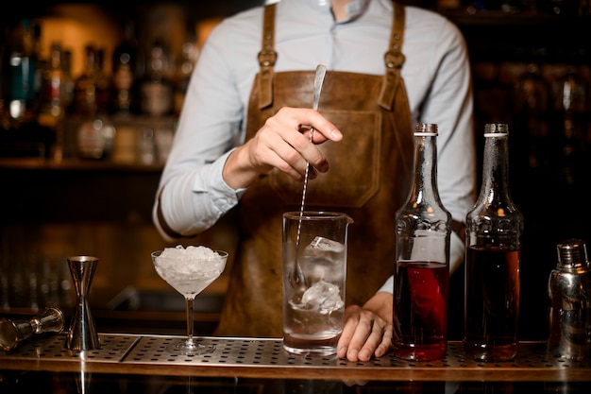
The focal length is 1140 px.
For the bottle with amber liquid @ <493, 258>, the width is 0.2 feet.
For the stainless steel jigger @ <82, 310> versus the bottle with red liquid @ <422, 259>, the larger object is the bottle with red liquid.
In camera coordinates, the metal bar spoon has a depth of 4.8 feet.
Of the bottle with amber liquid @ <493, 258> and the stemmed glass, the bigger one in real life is the bottle with amber liquid.
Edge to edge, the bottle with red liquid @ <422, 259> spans 0.2 feet.
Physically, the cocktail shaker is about 0.5 feet in length.
